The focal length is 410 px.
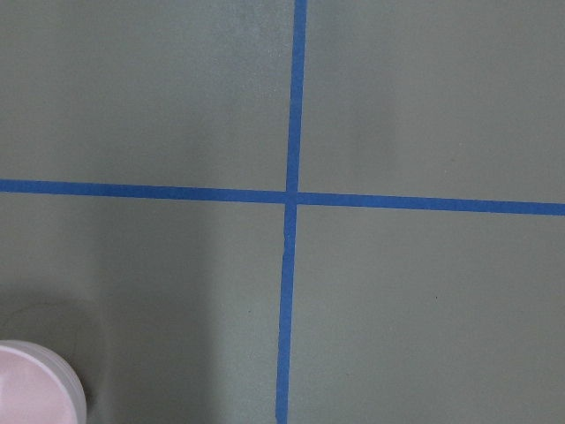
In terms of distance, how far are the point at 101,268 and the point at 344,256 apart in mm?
196

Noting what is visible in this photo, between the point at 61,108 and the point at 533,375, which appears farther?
the point at 533,375

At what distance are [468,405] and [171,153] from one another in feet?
1.062

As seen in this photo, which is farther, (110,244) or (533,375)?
(533,375)

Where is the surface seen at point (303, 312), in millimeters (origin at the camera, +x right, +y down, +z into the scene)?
(17, 83, 334)

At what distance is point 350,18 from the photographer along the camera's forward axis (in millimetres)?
330

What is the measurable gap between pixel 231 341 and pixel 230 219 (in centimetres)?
9.9

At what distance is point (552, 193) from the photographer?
0.343 metres

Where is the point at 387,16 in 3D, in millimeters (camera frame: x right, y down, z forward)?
(86, -158, 332)

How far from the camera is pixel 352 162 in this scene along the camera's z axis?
0.333 meters

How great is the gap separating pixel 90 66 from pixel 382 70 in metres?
0.233

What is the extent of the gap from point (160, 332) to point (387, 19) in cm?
31.4

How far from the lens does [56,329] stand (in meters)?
0.325

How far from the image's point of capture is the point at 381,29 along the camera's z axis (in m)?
0.332

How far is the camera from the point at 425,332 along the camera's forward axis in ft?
1.115

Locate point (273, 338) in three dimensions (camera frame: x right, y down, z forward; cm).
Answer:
(-0.8, 10.5, 33.3)

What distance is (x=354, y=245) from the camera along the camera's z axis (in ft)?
1.099

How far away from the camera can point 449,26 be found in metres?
0.335

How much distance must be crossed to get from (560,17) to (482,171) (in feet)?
0.480

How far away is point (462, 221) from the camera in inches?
13.35
